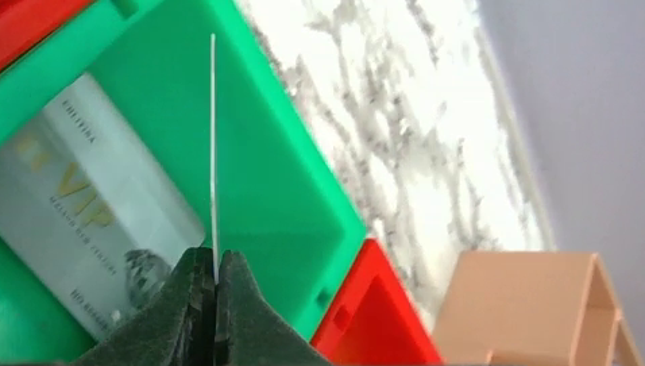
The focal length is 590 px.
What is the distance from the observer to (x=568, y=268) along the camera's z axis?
39.7 cm

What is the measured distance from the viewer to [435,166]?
1.405 feet

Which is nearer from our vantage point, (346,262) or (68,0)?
(68,0)

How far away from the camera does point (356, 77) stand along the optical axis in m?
0.359

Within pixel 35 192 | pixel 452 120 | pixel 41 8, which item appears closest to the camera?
pixel 41 8

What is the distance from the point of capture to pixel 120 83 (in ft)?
0.671

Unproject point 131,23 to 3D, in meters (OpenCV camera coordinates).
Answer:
(-0.048, -0.040, 0.142)

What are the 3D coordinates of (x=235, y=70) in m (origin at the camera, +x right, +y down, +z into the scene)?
(-0.027, -0.034, 0.176)

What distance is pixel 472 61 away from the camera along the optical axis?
0.487 m

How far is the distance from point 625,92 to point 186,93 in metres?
0.424

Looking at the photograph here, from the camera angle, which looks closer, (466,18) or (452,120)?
(452,120)

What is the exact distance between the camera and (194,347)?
0.279 feet

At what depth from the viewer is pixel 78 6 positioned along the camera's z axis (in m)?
0.131

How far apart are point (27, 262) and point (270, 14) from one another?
17.7 centimetres

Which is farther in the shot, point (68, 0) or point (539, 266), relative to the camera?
point (539, 266)

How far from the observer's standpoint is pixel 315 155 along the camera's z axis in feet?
0.646

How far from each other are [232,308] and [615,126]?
1.646 feet

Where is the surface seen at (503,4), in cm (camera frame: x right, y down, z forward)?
(14.7, -14.7, 50.8)

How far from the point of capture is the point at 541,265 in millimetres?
408

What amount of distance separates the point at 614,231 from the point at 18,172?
54.9cm

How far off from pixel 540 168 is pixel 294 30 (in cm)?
35.0

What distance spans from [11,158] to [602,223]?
0.545 metres

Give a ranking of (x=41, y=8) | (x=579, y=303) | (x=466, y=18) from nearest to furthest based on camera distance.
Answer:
(x=41, y=8) → (x=579, y=303) → (x=466, y=18)
